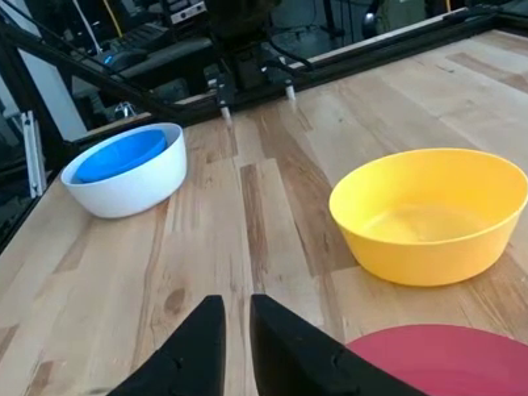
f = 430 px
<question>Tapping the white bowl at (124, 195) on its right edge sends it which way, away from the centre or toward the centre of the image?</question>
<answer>Away from the centre.</answer>
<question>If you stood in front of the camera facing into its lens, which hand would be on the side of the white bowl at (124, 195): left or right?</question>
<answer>Right.</answer>
